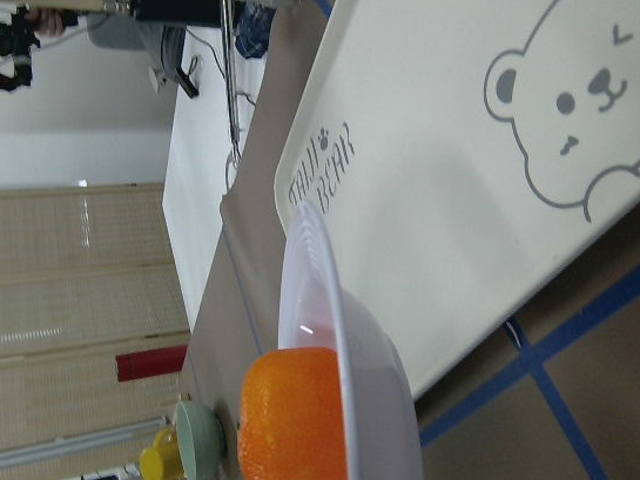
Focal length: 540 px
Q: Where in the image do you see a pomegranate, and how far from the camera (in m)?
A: The camera can't see the pomegranate from here.
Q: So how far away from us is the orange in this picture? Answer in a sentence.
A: I'd say 0.180 metres.
